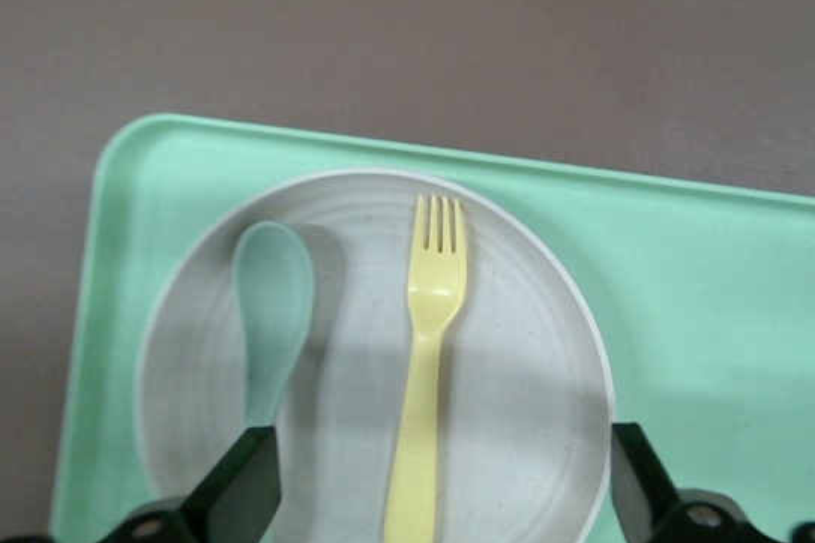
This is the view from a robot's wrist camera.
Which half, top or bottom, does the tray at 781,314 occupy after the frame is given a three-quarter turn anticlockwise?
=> bottom
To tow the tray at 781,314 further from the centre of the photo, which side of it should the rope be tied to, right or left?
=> right
